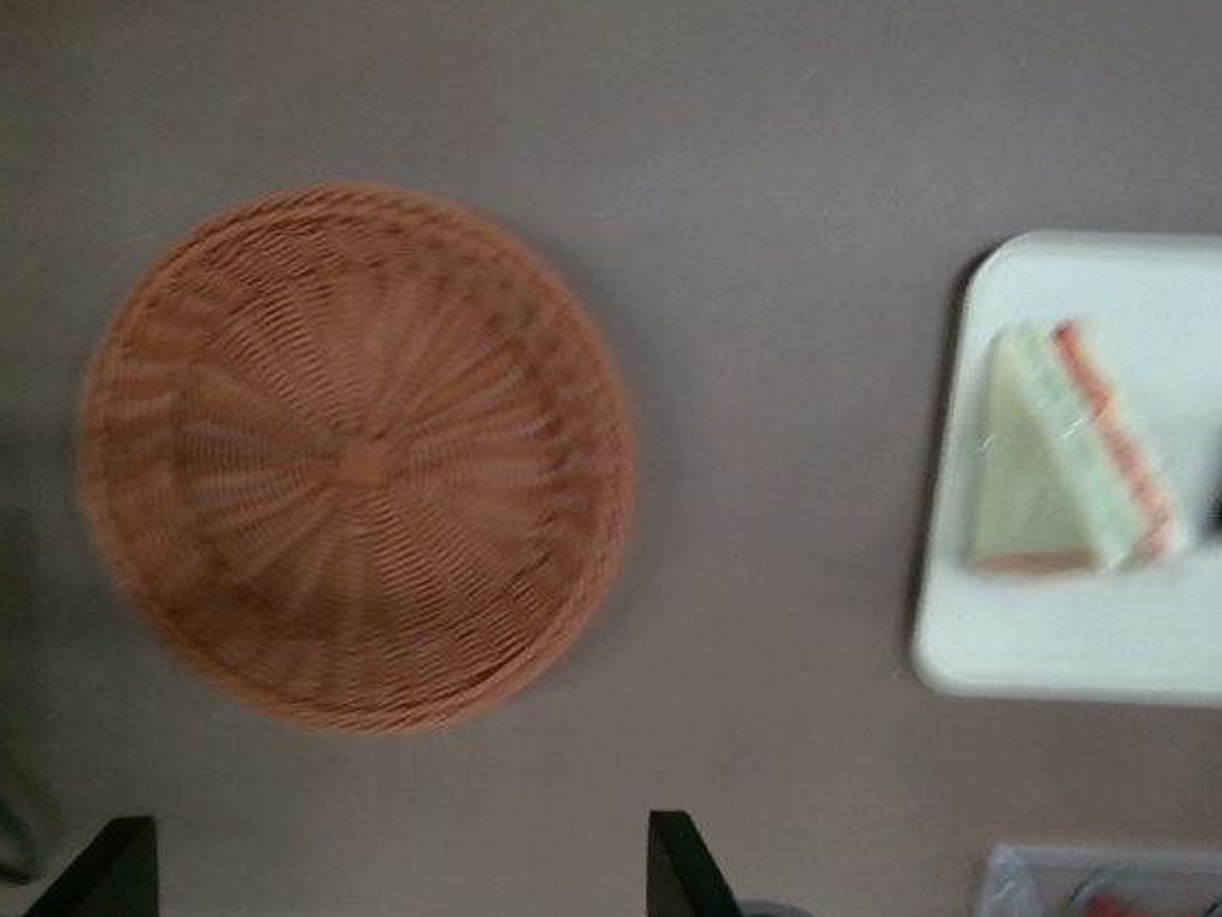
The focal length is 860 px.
Let's figure out how wide the round reddish-brown wicker basket is. I need it in centimeters. A rough figure will do.
roughly 29 centimetres
